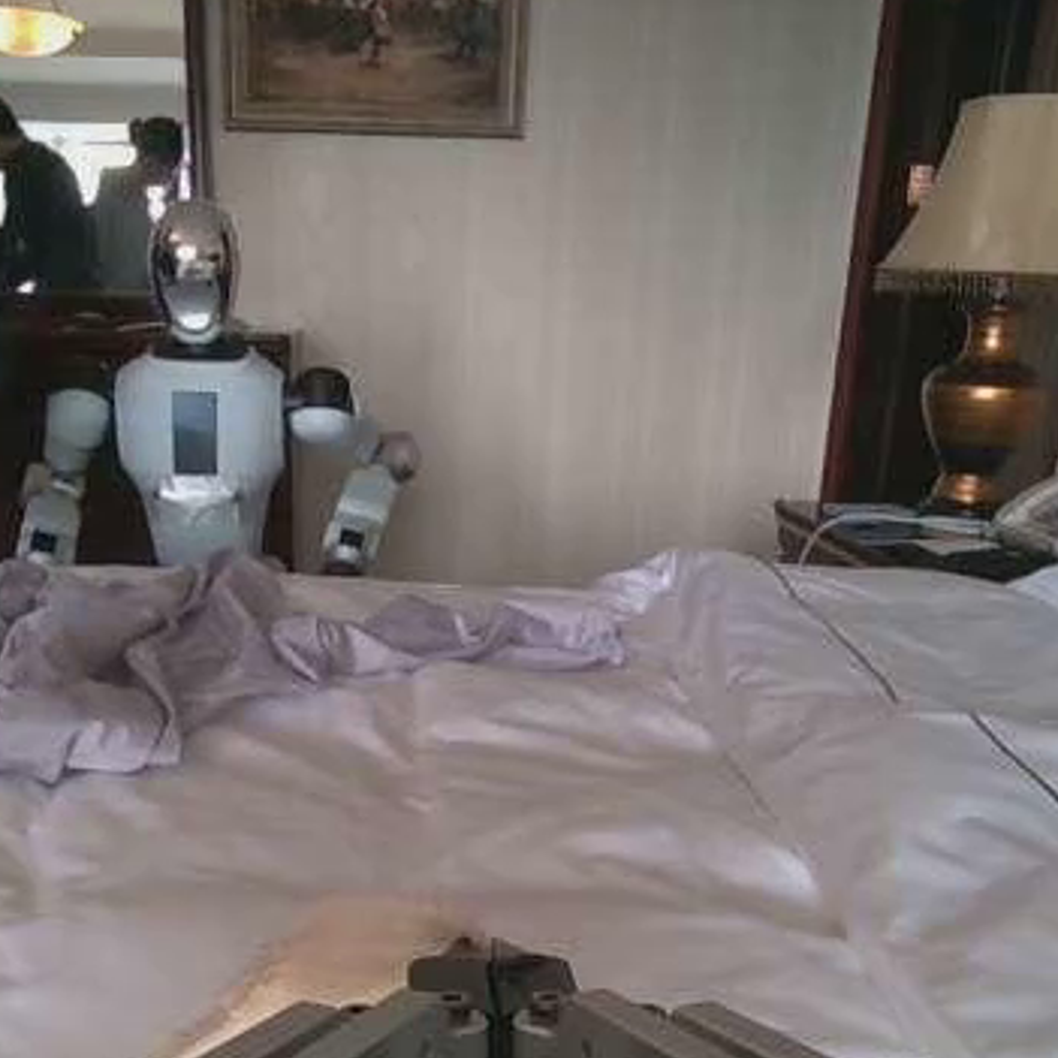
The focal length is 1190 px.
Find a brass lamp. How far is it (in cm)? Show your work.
Pixel: (1011, 230)
Opposite edges: (975, 102), (1028, 432)
Span in the image = sqrt((1028 - 975)^2 + (432 - 102)^2) = 334 px
True span: about 58.7 cm
Depth = focal length * true span / span in the image = 1190 * 58.7 / 334 = 209.1 cm
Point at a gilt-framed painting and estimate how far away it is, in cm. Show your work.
Pixel: (333, 49)
Opposite edges: (227, 55), (522, 55)
Span in the image = 522 - 227 = 295 px
True span: about 78.4 cm
Depth = focal length * true span / span in the image = 1190 * 78.4 / 295 = 316.3 cm
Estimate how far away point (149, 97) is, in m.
3.10
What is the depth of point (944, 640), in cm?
120.5
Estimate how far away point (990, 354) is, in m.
2.16
